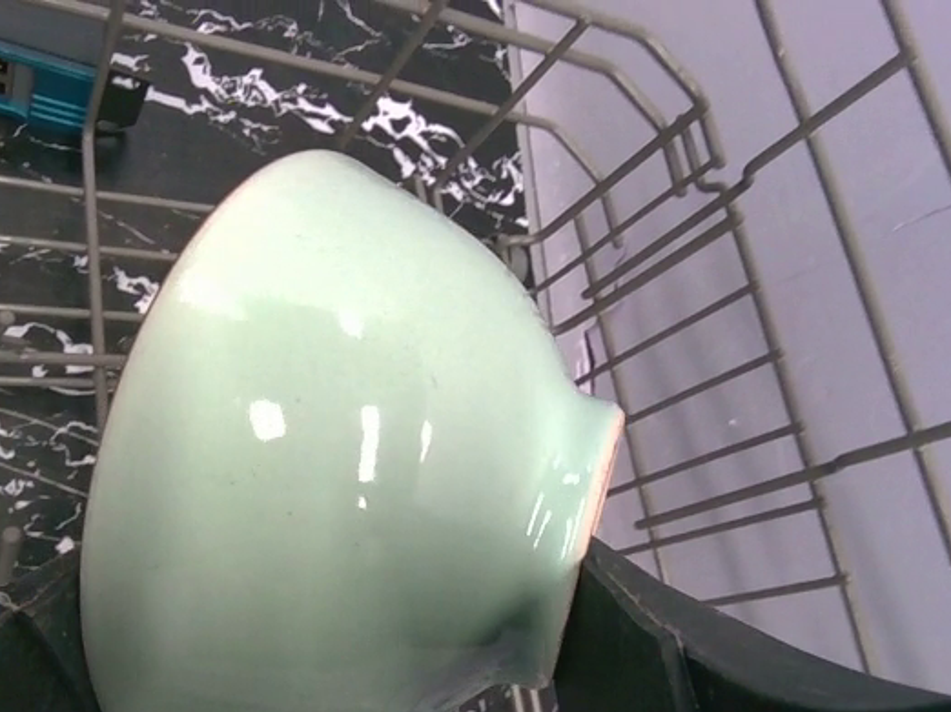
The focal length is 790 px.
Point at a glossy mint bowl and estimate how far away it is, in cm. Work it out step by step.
Location: (359, 445)
Endpoints: (110, 417), (582, 554)
Apparent size = √((582 − 110)² + (554 − 417)²) = 491 px
True size ≈ 7.0 cm
Depth = focal length × true size / apparent size = 790 × 7.0 / 491 = 11.3 cm
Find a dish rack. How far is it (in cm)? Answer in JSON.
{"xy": [596, 246], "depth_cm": 45.0}
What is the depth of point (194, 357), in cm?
10.0
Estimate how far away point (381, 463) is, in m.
0.104
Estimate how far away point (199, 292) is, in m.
0.101
